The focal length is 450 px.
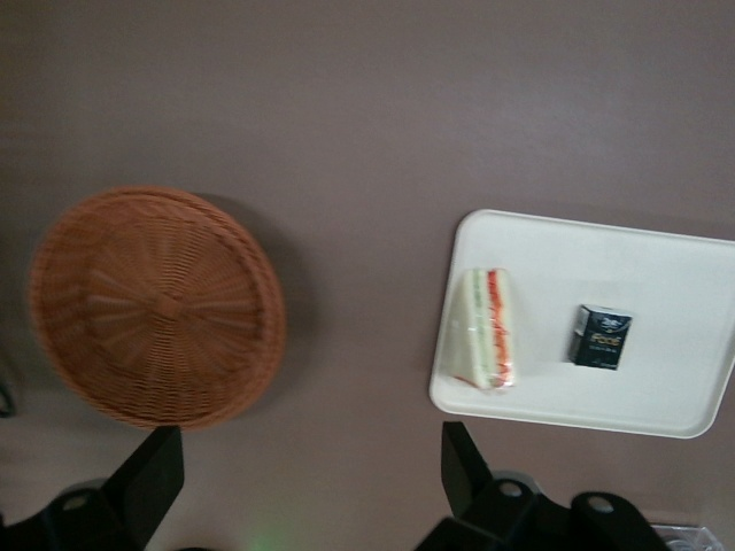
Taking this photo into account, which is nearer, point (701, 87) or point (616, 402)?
point (701, 87)

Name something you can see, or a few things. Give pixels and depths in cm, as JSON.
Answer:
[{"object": "sandwich", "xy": [485, 330], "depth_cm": 55.7}, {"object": "tray", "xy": [643, 277], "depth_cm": 54.0}, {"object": "basket", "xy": [156, 309], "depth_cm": 54.8}, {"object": "black box", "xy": [601, 336], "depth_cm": 53.0}]

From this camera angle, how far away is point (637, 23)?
47.4 cm

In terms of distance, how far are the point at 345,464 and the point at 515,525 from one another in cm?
56.2

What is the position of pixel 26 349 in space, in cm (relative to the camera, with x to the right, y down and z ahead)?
(-44.6, 8.9, 57.5)

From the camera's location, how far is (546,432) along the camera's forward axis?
597mm

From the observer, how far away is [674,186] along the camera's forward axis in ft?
1.69

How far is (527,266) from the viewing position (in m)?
0.54

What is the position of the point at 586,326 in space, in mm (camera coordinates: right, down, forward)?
(257, 54, 528)

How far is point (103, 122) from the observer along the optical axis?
0.51 m

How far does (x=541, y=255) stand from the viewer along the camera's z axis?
0.54 m

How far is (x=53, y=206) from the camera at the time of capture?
52.9 cm

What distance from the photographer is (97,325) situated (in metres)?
0.55

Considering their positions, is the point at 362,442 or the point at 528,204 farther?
the point at 362,442

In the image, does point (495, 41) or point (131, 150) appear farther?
point (131, 150)

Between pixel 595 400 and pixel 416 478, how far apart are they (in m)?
0.26

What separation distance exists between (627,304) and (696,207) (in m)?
0.14

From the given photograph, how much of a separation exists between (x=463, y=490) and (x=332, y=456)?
0.53m
